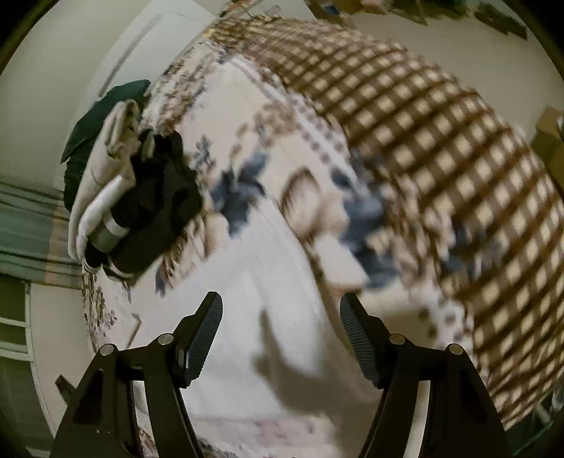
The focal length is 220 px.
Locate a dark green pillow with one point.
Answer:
[102,112]

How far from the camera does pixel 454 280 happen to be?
0.455 feet

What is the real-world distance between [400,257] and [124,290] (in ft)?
2.11

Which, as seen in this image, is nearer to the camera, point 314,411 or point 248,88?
point 314,411

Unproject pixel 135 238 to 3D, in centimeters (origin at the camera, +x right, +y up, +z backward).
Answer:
(-26.6, 0.2, -33.4)

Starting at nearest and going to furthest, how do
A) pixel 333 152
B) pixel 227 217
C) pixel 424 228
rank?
pixel 424 228 < pixel 333 152 < pixel 227 217

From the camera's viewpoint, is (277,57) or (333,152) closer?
(333,152)

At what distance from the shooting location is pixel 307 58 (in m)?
0.25

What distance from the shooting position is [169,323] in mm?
329

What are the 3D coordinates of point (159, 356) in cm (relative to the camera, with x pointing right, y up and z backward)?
(-4.5, -4.3, -6.3)

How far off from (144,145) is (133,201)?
0.12 meters

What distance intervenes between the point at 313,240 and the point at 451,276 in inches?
5.37

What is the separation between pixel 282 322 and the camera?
0.710ft

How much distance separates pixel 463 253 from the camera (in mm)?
137

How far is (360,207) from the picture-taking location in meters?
0.19

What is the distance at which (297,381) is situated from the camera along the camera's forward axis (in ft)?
0.65

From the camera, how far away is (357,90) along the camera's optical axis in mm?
203

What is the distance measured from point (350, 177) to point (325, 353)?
6.83 inches
